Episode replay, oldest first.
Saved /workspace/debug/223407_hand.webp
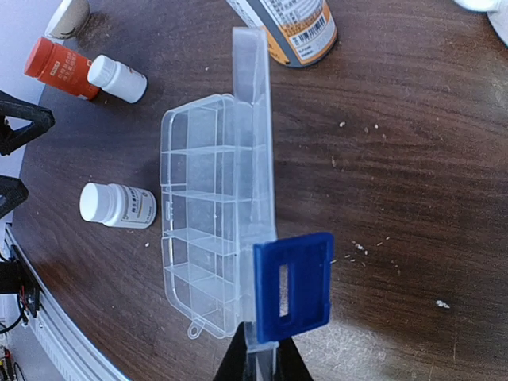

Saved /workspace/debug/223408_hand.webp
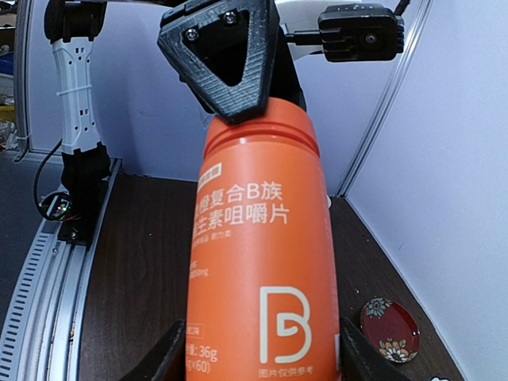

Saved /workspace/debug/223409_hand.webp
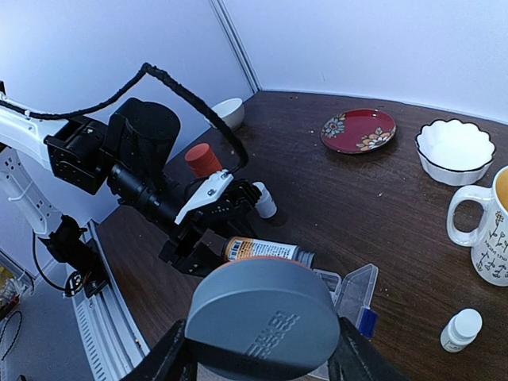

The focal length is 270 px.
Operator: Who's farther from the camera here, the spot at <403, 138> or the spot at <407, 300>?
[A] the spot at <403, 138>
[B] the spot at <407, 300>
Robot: A
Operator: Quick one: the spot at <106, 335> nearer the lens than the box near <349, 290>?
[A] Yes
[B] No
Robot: B
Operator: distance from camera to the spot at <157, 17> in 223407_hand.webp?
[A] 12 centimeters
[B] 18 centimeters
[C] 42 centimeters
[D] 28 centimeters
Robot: D
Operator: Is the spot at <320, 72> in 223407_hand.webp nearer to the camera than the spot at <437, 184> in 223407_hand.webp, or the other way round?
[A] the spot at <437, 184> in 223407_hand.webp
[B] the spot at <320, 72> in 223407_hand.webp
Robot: A
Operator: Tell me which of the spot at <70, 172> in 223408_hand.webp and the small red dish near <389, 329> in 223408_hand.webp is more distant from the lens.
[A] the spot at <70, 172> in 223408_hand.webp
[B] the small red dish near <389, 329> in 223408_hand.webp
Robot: B
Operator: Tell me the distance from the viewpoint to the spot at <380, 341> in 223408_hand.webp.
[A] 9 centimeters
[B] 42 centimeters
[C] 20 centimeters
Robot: B
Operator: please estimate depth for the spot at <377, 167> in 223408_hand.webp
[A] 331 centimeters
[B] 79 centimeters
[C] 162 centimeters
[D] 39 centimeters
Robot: B
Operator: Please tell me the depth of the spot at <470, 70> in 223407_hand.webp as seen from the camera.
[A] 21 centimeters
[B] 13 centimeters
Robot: B
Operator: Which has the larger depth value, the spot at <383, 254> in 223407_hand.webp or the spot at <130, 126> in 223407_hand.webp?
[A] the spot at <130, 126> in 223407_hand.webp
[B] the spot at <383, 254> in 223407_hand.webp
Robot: A
